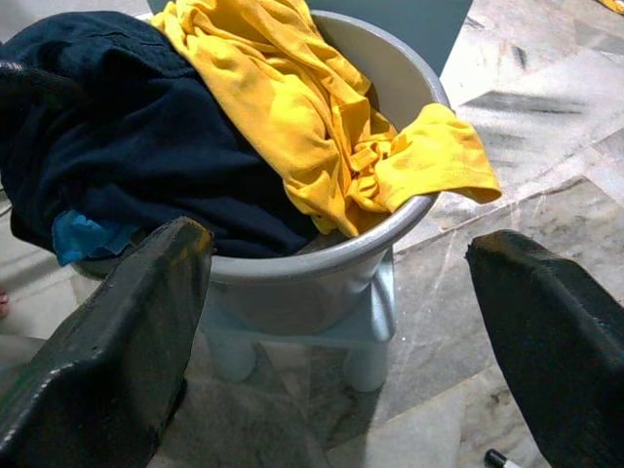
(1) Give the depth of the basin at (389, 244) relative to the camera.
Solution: It's 28.7 centimetres away.
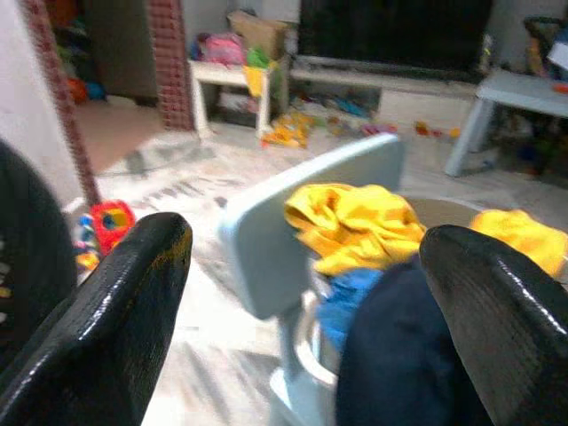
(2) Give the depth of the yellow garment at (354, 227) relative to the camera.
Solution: It's 38.0 centimetres away.
